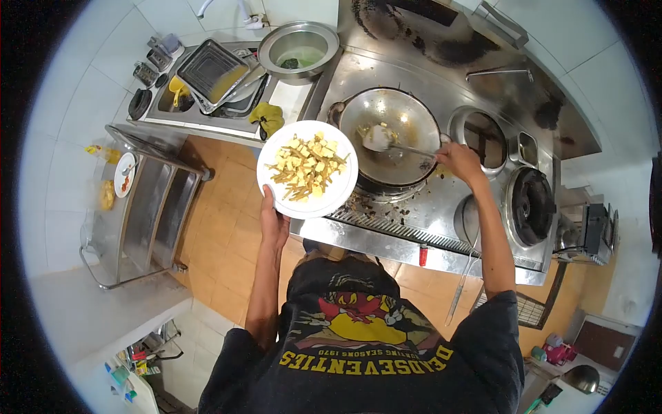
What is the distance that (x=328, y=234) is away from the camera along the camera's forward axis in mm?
647

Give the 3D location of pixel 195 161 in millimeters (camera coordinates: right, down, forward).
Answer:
(-1146, -348, 1323)

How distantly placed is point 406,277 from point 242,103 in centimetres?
146.7

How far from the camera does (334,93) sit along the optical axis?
0.702m

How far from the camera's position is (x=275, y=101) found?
2.388 feet

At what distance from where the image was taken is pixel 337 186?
47.1 cm

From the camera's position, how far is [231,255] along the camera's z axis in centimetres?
133.5

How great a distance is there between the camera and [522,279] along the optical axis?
684 mm

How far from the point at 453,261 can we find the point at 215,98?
44.98 inches

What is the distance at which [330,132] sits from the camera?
47.2 cm

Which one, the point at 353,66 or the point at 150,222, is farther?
the point at 150,222

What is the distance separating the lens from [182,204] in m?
1.152

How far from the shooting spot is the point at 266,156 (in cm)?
44.8

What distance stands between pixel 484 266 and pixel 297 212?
406 mm

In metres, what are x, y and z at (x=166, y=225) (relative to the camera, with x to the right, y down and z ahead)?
(-1.296, 0.138, 1.142)

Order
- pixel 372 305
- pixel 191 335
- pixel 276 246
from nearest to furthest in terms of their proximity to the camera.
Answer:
pixel 372 305 → pixel 276 246 → pixel 191 335

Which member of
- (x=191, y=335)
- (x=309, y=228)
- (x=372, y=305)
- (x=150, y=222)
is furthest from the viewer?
(x=191, y=335)

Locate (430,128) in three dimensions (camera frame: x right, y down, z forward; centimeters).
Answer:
(29.1, -25.7, 62.8)

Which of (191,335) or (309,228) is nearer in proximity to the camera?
(309,228)

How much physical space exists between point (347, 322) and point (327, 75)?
0.757 meters

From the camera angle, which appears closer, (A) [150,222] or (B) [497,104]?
(B) [497,104]

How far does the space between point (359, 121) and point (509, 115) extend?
0.698 metres

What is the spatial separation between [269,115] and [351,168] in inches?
16.86
